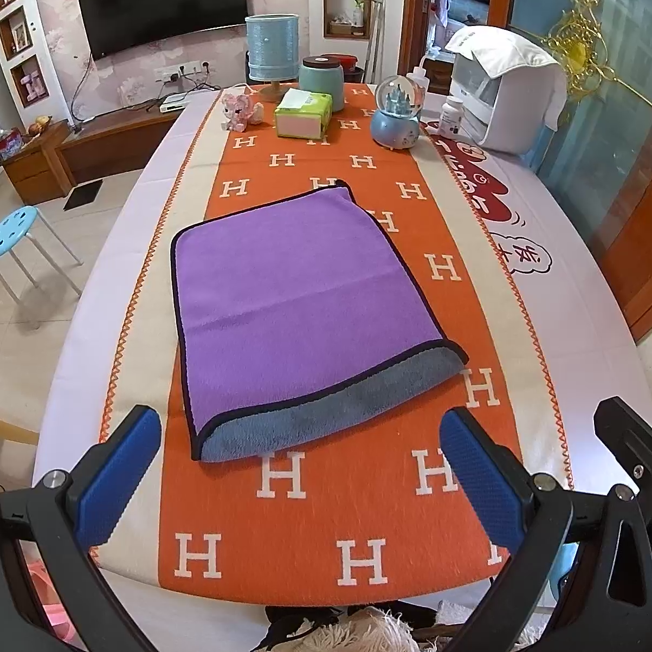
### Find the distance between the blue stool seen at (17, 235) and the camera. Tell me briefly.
About 97.0 centimeters.

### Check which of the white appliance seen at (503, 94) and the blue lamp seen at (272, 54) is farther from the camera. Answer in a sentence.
The blue lamp is further.

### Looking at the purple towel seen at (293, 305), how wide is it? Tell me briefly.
Something like 29.7 centimeters.

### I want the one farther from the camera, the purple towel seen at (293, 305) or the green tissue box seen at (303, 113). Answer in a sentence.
My answer is the green tissue box.

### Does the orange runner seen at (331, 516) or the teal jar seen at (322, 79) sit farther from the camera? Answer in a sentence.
The teal jar lies farther out.

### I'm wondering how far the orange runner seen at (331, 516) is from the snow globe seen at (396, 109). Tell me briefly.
~66.9 centimeters

